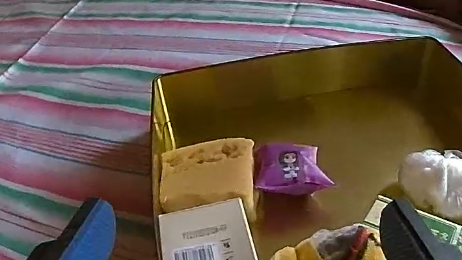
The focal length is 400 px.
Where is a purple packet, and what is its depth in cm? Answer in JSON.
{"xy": [290, 166], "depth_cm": 27.4}
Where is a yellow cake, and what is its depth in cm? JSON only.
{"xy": [205, 169], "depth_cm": 27.2}
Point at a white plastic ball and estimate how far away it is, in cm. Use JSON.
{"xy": [444, 180], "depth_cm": 25.3}
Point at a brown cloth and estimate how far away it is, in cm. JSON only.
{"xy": [461, 1], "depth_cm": 48.2}
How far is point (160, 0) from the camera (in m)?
0.57
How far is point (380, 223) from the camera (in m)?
0.11
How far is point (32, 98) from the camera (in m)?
0.40
